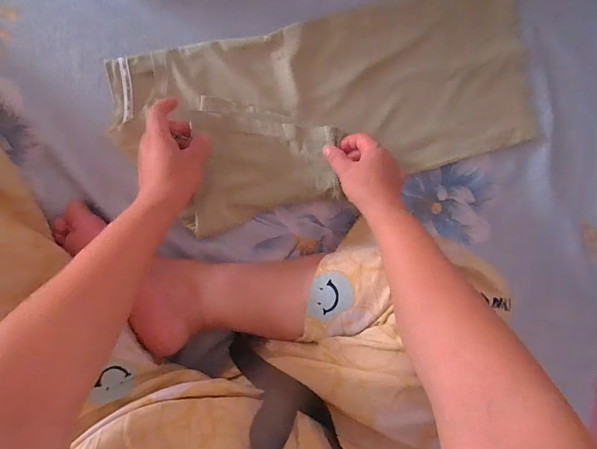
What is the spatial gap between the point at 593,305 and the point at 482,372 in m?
0.470

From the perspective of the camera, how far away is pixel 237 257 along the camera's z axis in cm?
46.5

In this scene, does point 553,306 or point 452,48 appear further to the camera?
point 553,306

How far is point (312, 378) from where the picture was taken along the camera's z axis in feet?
1.227

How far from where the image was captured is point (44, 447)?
0.222 m

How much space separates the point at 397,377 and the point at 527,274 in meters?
0.352

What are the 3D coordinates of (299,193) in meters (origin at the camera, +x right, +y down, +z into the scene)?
(0.000, -0.041, 0.466)

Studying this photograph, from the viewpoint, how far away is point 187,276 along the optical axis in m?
0.409

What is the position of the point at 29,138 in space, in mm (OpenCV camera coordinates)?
(-313, -100, 390)

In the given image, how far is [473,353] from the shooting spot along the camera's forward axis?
0.932 ft

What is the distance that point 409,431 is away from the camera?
0.377 m

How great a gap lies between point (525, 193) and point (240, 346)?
0.480 m

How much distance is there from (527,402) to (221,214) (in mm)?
349

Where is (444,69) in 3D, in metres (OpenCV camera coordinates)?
(0.204, -0.219, 0.506)

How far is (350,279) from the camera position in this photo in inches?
15.55

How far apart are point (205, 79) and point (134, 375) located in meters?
0.352

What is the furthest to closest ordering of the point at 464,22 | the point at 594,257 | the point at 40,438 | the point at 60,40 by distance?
1. the point at 594,257
2. the point at 464,22
3. the point at 60,40
4. the point at 40,438

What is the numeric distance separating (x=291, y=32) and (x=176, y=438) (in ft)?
1.498

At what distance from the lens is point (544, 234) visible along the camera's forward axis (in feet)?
1.904

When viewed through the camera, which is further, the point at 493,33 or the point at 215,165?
the point at 493,33

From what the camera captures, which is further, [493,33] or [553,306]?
[553,306]

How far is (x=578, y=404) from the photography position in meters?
0.595

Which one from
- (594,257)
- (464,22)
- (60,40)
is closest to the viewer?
(60,40)
